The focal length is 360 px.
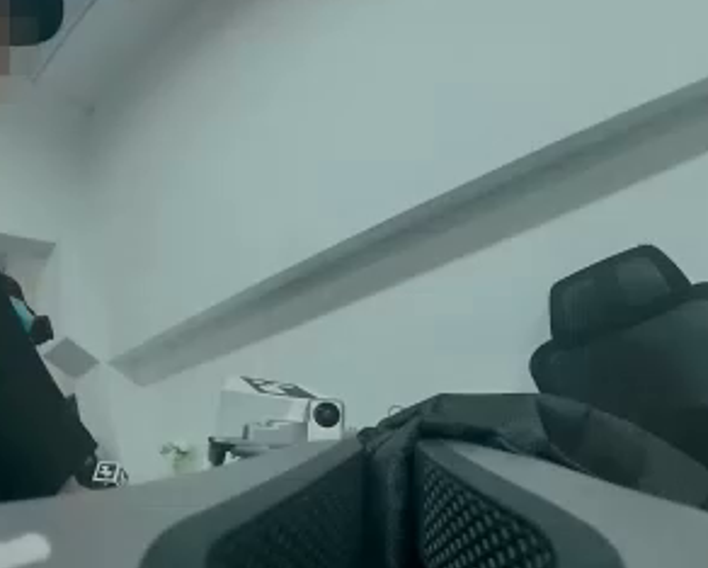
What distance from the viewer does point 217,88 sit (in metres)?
1.390

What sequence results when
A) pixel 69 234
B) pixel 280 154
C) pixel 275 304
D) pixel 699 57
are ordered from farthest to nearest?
pixel 69 234
pixel 275 304
pixel 280 154
pixel 699 57

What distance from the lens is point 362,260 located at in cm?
118.8

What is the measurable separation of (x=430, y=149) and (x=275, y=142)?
560 mm

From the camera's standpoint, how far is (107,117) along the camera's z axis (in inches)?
72.59

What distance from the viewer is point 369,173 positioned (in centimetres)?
103.5

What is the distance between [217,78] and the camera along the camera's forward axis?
139.9cm

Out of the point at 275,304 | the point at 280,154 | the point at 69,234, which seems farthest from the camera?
the point at 69,234

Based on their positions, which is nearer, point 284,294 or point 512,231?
point 512,231

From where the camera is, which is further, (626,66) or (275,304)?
(275,304)

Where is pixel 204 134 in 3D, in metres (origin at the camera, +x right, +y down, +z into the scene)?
(-0.616, -0.599, 1.393)

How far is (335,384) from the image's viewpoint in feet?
3.958

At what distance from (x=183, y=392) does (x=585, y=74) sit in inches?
73.59

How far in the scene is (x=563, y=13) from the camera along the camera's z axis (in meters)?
0.786

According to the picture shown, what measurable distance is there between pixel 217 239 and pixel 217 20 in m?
1.083

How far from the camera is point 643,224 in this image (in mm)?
816

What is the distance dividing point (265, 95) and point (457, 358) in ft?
3.708

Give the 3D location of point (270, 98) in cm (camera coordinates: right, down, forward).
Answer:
(-31.5, -67.1, 124.3)

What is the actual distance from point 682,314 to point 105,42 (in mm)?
2748

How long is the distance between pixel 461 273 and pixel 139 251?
54.20 inches

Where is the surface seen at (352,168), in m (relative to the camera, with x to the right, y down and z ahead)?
(-0.007, -0.343, 1.062)

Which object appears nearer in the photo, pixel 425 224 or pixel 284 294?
pixel 425 224

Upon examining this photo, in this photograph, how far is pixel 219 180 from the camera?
4.349 ft
